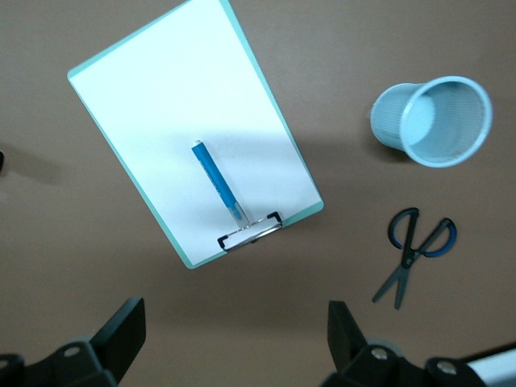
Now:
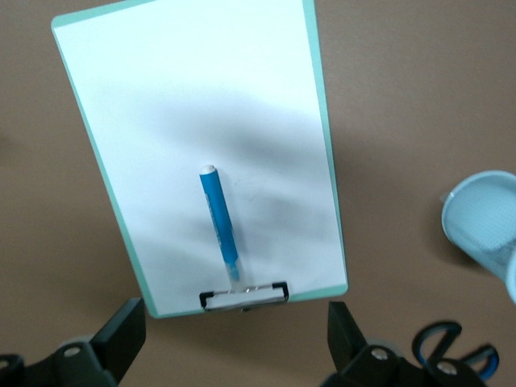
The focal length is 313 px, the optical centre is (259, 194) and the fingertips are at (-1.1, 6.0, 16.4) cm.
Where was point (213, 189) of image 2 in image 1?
[203, 155]
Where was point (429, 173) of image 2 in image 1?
[352, 101]
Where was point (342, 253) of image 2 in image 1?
[311, 179]
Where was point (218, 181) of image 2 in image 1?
[205, 149]
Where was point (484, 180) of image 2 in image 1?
[389, 93]
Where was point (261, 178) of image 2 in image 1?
[235, 139]
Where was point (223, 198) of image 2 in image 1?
[212, 160]
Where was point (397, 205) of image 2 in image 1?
[338, 130]
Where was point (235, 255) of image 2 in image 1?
[233, 199]
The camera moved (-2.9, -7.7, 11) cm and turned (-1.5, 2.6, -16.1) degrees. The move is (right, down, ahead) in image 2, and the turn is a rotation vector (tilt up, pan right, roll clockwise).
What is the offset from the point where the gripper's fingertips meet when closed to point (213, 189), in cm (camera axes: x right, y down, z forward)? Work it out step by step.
Match in image 1: (203, 155)
Lens distortion: small
Without the rotation = (203, 155) rotated by (1.5, -2.6, 16.1) degrees = (203, 130)
Shift in y = 130 - 189 = -59 px
Pixels from centre = 130 - 194 = -64 px
Depth = (focal length · move down - pixels from centre · move ahead) / shift = (313 · (-7.7) - (-64) · 11) / (-59) = (-2410.1 - (-704)) / (-59) = -1706.1 / (-59) = 28.9 cm
Right of the camera = (x - centre x) · depth / focal length = (213 - 259) · 28.9 / 313 = -4.2 cm
Down from the camera = (y - centre y) · depth / focal length = (189 - 194) · 28.9 / 313 = -0.5 cm
From the fingertips = (right, down, depth) - fingertips = (-4.2, -0.5, 28.9) - (-1.1, 6.0, 16.4) = (-3.1, -6.5, 12.5) cm
Between the fingers? no
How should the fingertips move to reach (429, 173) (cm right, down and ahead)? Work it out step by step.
Match in image 1: (352, 101)
Lens distortion: small
Without the rotation = (352, 101) rotated by (1.5, -2.6, 16.1) degrees = (360, 121)
Shift in x = 360 - 429 = -69 px
Pixels from centre = 360 - 259 = 101 px
Depth = (focal length · move right - pixels from centre · move ahead) / shift = (313 · (-2.9) - 101 · 11) / (-69) = (-907.7 - 1111) / (-69) = -2018.7 / (-69) = 29.3 cm
Right of the camera = (x - centre x) · depth / focal length = (429 - 259) · 29.3 / 313 = 15.9 cm
Down from the camera = (y - centre y) · depth / focal length = (173 - 194) · 29.3 / 313 = -2.0 cm
From the fingertips = (right, down, depth) - fingertips = (15.9, -2.0, 29.3) - (-1.1, 6.0, 16.4) = (17.0, -8.0, 12.9) cm
Between the fingers? no
